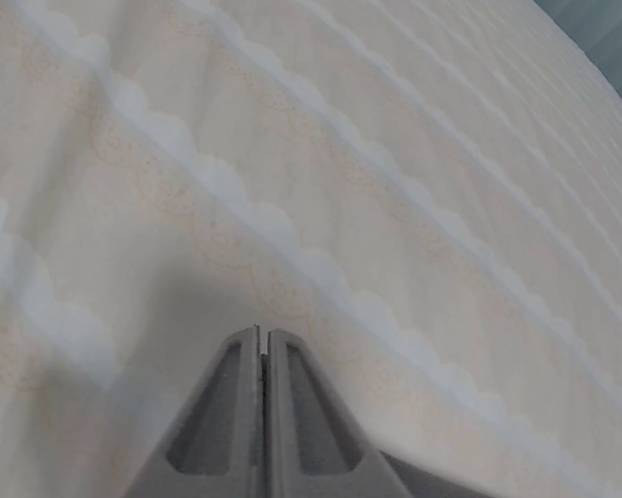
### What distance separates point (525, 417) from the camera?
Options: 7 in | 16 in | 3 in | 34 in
7 in

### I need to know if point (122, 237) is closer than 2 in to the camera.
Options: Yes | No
No

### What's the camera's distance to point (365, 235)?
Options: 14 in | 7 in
7 in

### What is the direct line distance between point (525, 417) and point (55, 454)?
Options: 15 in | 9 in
9 in

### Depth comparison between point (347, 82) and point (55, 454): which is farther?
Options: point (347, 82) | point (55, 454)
point (347, 82)

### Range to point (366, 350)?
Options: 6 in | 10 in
6 in

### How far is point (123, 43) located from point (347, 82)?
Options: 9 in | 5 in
5 in

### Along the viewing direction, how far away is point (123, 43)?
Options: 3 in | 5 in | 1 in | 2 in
5 in

